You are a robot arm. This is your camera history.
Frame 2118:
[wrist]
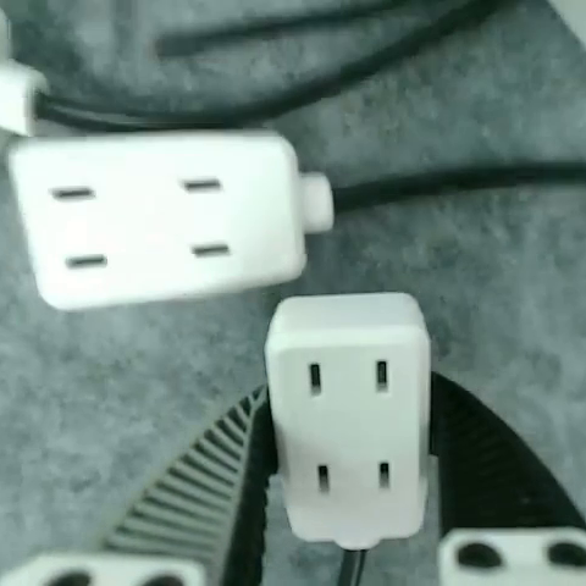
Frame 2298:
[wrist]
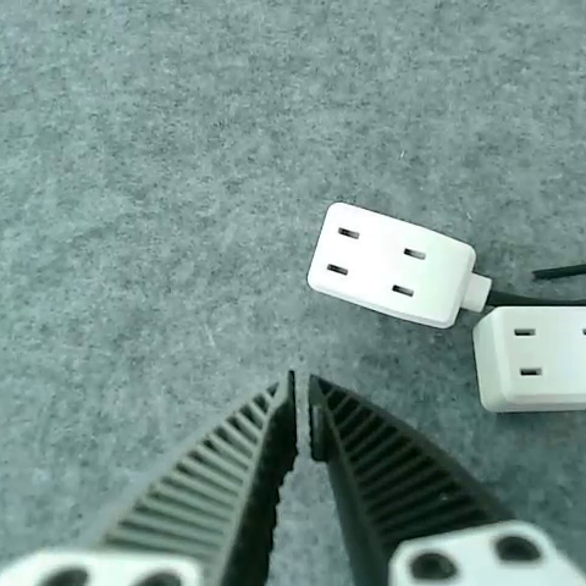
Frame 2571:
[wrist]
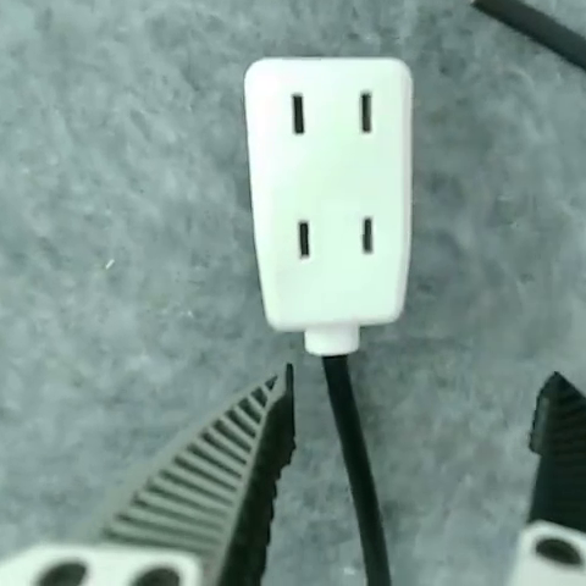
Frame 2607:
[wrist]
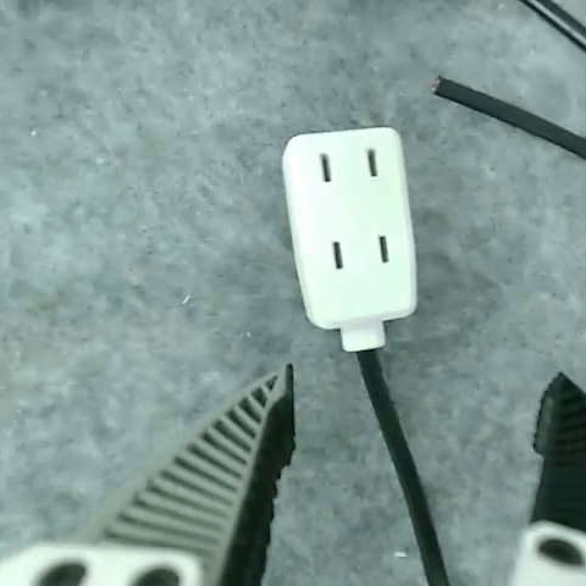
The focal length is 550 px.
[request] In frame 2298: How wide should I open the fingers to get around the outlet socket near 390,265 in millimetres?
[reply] Around 29 mm
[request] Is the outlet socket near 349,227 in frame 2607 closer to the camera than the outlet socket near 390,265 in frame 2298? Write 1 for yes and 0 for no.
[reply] 1
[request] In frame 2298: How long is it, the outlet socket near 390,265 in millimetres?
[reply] Around 57 mm
